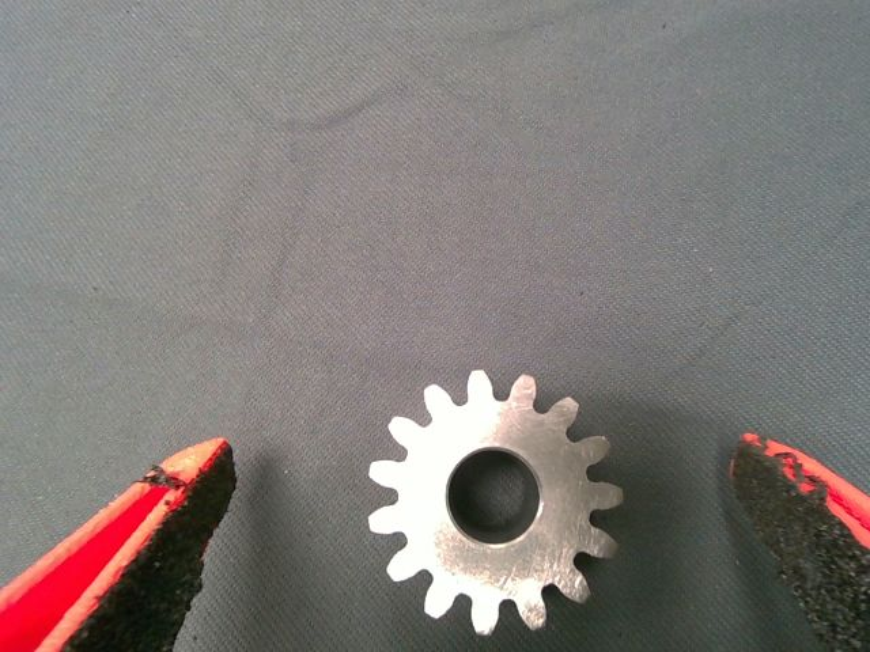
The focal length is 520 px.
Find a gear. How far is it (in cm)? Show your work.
Pixel: (494, 573)
Edges: (398, 500), (615, 506)
Size in the image = sqrt((615 - 398)^2 + (506 - 500)^2) = 217 px
True size ≈ 3.8 cm
Depth = focal length * true size / size in the image = 520 * 3.8 / 217 = 9.1 cm
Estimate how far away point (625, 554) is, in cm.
10.5
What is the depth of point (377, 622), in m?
0.10
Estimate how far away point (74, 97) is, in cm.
13.3
